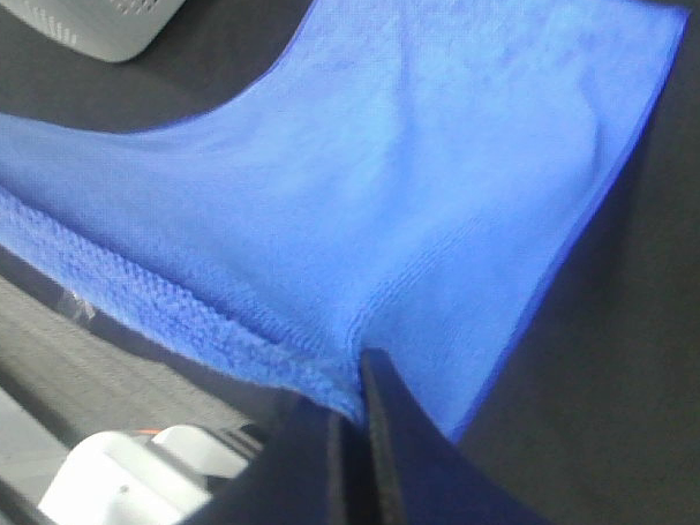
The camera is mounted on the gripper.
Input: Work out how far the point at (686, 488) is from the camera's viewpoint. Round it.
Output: 15 inches
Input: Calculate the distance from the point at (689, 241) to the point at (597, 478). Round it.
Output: 7 inches
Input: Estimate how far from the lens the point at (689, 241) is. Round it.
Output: 17 inches
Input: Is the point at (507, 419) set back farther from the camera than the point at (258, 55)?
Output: no
